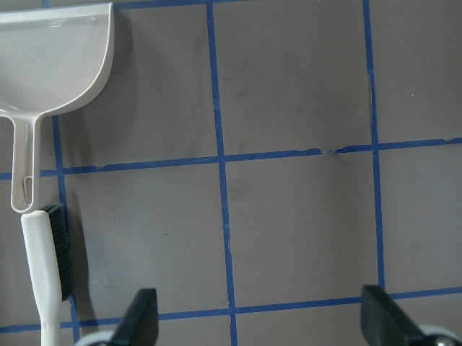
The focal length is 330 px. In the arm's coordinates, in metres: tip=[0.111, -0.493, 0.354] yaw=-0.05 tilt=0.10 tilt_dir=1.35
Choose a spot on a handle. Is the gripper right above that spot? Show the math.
Handle: at (26, 144)
Going straight down, the gripper lands at: (237, 212)
Gap right in the picture: about -0.284 m
Gap up in the picture: about 0.104 m
Picture right, in the arm's axes = (cos(yaw), sin(yaw)) = (cos(-0.05), sin(-0.05)) = (0.999, -0.050)
Picture up, in the arm's axes = (-sin(yaw), cos(yaw)) = (0.050, 0.999)
Move = gap right * picture right + gap up * picture up = -0.284 * (0.999, -0.050) + 0.104 * (0.050, 0.999) = (-0.279, 0.118) m
New position = tip + move = (0.111, -0.493) + (-0.279, 0.118) = (-0.168, -0.375) m
Length of the move = sqrt((-0.279)^2 + 0.118^2) = 0.303 m
Lined up (within 0.02 m)? 0.303 >= 0.02, so no
